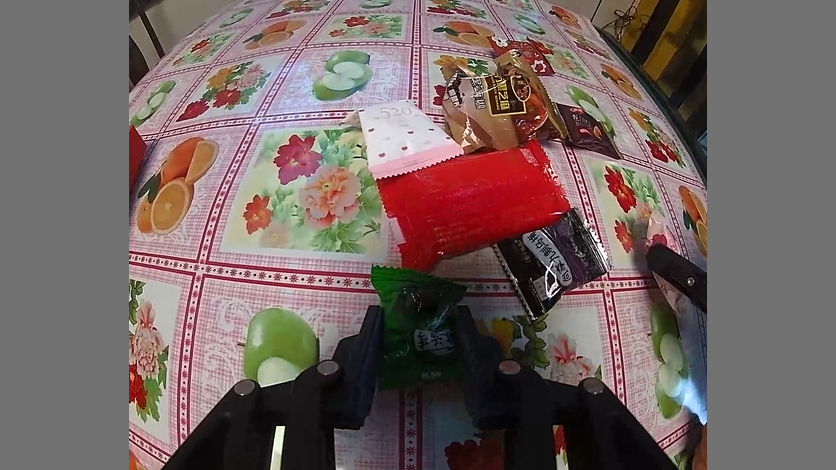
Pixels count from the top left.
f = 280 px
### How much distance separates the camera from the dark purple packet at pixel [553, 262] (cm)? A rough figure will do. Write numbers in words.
Thirteen centimetres.

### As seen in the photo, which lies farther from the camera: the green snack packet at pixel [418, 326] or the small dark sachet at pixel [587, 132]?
The small dark sachet.

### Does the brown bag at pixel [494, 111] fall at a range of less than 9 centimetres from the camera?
No.

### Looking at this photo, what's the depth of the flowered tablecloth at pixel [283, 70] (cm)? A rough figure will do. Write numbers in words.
Twenty-one centimetres.

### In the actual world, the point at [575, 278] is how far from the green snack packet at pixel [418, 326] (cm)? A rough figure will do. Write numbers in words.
Nine centimetres.

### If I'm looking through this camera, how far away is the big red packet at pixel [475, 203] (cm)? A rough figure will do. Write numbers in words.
Fifteen centimetres.

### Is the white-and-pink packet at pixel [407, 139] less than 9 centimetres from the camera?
No.

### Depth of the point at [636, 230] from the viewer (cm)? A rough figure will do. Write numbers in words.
Seventeen centimetres.

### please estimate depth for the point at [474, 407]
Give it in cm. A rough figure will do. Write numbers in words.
Seven centimetres.

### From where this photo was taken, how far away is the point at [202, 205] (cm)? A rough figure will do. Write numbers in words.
Fourteen centimetres.

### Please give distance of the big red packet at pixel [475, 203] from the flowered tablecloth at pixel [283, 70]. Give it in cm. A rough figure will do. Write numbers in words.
Twenty-two centimetres.

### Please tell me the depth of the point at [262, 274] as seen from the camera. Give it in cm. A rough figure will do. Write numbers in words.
Thirteen centimetres.

